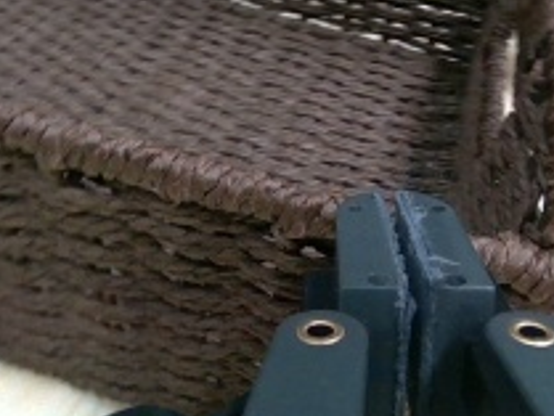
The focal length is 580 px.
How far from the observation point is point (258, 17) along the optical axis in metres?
0.371

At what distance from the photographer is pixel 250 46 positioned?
0.352 metres

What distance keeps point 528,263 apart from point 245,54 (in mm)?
276

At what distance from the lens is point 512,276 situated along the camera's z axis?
0.098 m

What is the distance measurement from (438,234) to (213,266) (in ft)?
0.205

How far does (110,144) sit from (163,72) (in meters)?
0.229

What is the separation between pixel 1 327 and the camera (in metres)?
0.201

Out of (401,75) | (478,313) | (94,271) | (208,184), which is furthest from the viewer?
(401,75)

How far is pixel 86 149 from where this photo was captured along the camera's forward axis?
11.5 centimetres

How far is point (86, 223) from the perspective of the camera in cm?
14.1

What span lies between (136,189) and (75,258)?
0.142 ft

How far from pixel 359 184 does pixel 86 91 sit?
0.509 feet

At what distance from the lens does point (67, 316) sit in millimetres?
183

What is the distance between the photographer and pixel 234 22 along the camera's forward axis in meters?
0.367

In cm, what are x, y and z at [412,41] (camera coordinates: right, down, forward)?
(8.6, -10.6, 35.5)

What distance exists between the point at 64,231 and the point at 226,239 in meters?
0.048

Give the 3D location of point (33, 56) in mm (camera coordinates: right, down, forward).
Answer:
(-134, -84, 334)

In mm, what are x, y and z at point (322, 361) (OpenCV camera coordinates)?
(5, 17, 65)

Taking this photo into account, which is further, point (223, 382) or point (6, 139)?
point (223, 382)

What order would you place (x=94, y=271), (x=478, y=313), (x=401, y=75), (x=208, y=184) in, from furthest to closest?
(x=401, y=75)
(x=94, y=271)
(x=208, y=184)
(x=478, y=313)

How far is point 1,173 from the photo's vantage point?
0.446ft

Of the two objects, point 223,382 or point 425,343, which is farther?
point 223,382

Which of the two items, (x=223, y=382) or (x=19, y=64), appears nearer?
(x=223, y=382)
